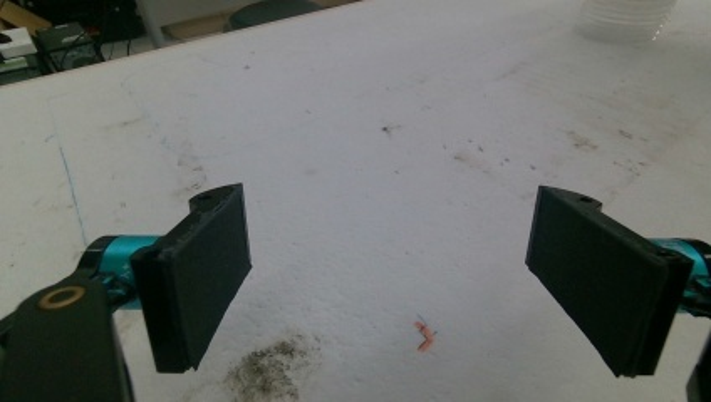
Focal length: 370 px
Question: Depth to the point at [175, 335], please. Roughly is fine.
Answer: About 7 centimeters.

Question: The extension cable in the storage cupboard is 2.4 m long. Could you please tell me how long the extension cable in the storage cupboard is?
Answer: The extension cable is 2.4 m long.

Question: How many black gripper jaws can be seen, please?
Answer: There are two black gripper jaws.

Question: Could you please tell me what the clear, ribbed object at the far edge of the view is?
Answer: It looks like the lower part of a clear plastic cup or container.

Question: At what distance from the camera does the point at [202, 275] appear? Roughly is fine.
Answer: About 8 centimeters.

Question: Tell me the distance from the viewpoint to the small orange scrap located at [425, 334]. Roughly is fine.
Answer: Approximately 13 centimeters.

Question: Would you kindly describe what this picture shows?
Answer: An open gripper with dark pads and teal parts is held over a scuffed, stained white surface, with a small orange mark on it, a clear ribbed container at the far right and some equipment in the background at the far left.

